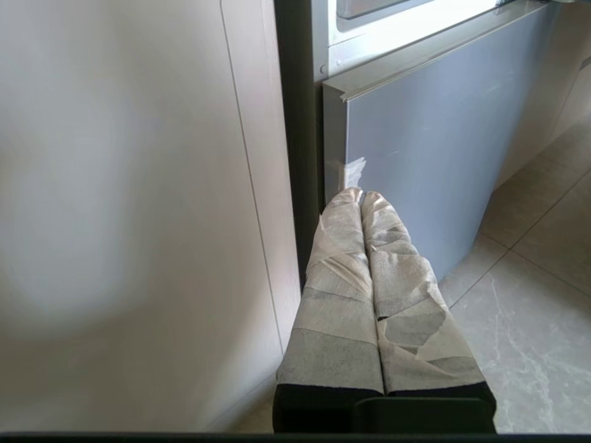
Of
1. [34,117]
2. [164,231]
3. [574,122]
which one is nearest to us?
[34,117]

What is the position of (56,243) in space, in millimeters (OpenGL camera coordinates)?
(-230, -21, -406)

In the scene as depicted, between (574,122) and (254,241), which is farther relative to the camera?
(574,122)

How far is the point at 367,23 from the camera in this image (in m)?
0.522

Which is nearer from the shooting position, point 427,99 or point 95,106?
point 95,106

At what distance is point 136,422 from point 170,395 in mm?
61

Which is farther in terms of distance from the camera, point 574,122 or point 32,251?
point 574,122

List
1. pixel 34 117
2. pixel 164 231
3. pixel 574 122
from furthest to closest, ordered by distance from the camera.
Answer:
pixel 574 122, pixel 164 231, pixel 34 117

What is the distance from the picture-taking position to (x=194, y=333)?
0.636m

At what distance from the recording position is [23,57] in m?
0.313

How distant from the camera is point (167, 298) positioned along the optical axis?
0.554 m

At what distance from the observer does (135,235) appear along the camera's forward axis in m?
0.464

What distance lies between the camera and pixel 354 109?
1.611ft

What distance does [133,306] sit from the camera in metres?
0.516

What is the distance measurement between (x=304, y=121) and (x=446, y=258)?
0.719 metres

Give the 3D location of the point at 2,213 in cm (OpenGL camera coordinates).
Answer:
(-24.8, 0.6, -36.0)

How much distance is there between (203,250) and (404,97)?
0.343m

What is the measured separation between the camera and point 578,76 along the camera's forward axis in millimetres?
1355

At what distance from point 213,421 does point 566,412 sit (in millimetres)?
838

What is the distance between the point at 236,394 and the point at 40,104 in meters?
0.698

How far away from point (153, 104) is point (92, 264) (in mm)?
184

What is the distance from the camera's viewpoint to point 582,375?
0.997 metres

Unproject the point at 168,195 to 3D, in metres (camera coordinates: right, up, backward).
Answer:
(-0.142, 0.030, -0.467)
